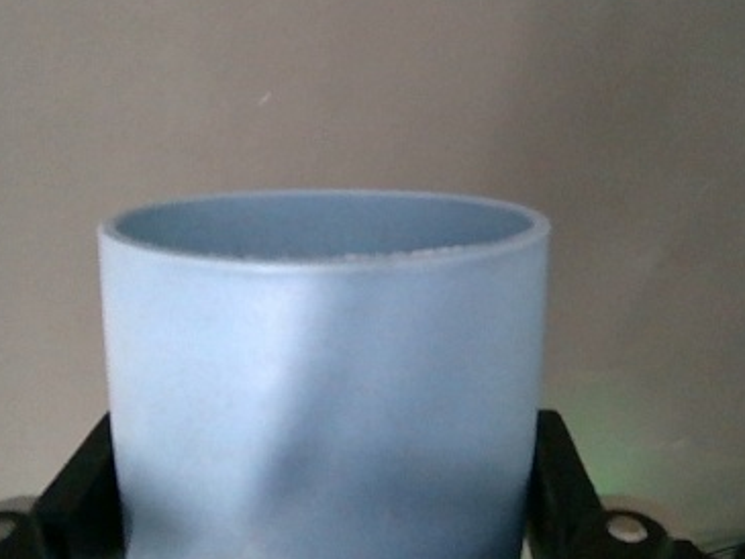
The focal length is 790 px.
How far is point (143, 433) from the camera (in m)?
0.120
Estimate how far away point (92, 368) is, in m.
0.813
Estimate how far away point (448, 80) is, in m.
0.579
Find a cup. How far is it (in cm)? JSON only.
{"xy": [325, 351], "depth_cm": 10.5}
